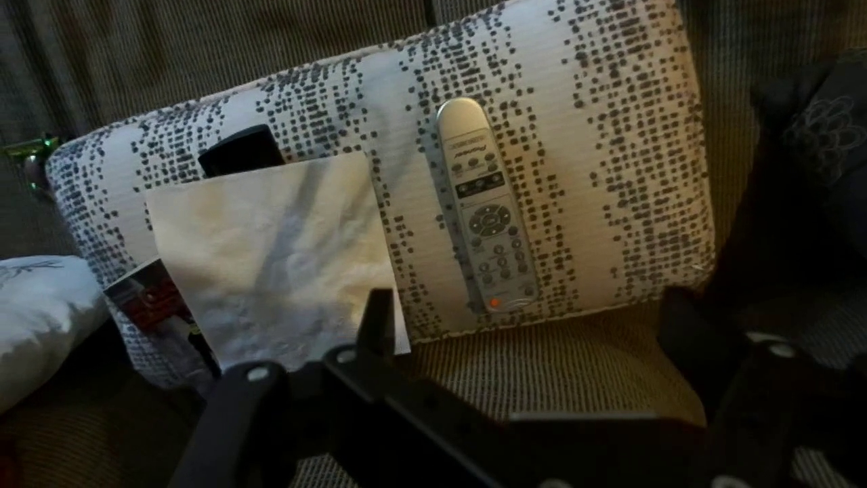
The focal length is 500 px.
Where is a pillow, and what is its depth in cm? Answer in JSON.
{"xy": [609, 203], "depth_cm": 37.6}
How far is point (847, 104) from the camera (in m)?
0.440
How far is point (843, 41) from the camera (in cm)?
47.4
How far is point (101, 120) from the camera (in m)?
0.583
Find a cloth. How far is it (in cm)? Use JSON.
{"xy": [278, 258], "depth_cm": 37.8}
